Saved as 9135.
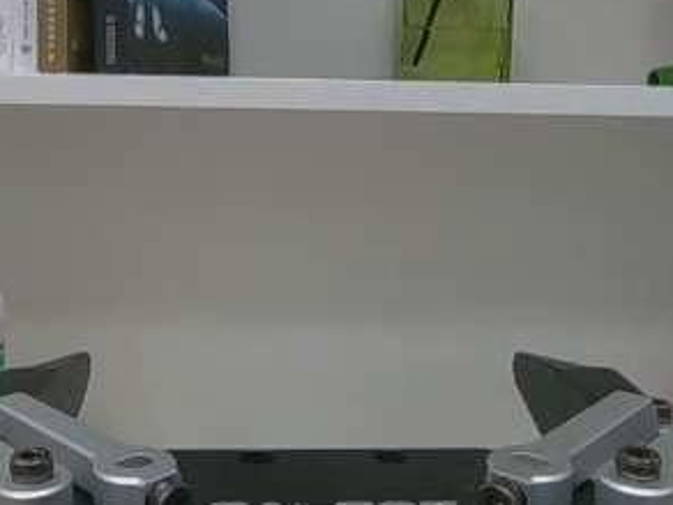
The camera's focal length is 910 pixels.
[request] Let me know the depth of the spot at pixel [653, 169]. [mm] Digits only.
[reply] 811
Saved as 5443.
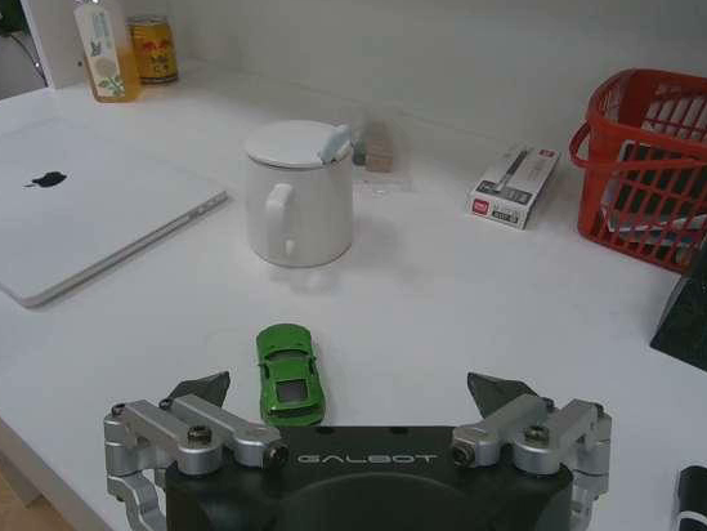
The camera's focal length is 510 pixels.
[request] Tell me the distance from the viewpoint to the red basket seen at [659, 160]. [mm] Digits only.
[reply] 379
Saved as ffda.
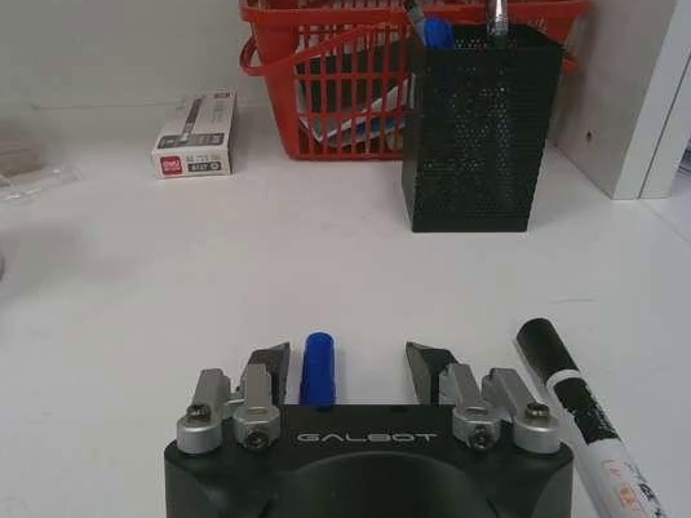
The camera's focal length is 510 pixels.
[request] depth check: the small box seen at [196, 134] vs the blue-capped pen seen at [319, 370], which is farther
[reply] small box
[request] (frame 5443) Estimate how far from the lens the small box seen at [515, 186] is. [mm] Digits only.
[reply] 502
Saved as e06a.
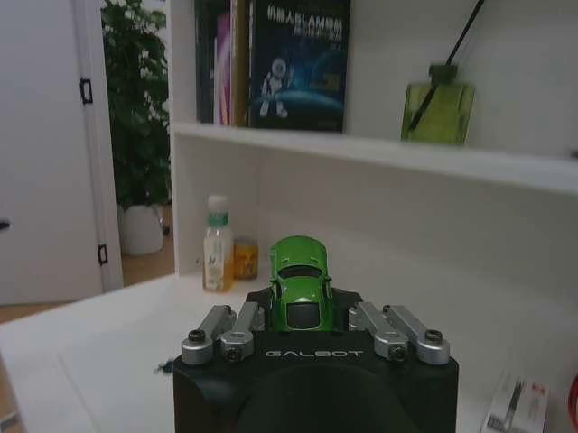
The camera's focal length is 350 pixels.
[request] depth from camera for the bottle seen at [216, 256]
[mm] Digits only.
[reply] 725
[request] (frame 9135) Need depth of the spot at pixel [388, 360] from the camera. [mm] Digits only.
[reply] 812
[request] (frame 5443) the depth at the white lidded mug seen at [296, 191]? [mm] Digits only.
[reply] 374
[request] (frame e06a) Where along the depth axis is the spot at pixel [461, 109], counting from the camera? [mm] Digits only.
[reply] 512
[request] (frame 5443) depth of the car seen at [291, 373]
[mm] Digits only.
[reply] 301
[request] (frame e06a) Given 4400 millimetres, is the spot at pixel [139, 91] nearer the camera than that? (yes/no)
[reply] yes
